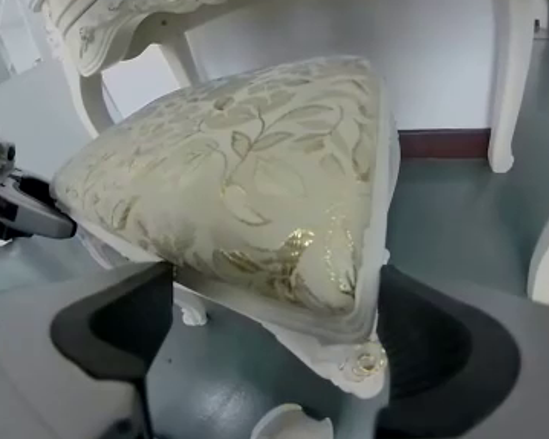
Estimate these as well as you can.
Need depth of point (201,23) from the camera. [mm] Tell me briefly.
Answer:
Point (201,23) appears at a camera distance of 505 millimetres.
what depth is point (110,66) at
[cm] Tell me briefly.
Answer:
The depth of point (110,66) is 29.7 centimetres.
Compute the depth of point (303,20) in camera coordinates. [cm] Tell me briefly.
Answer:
Point (303,20) appears at a camera distance of 44.2 centimetres.
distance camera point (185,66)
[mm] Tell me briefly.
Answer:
Point (185,66) is at a depth of 608 millimetres.
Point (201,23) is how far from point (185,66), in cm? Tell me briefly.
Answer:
A string stretched from point (185,66) to point (201,23) would measure 15.0 centimetres.
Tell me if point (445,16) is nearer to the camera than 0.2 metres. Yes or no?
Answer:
no
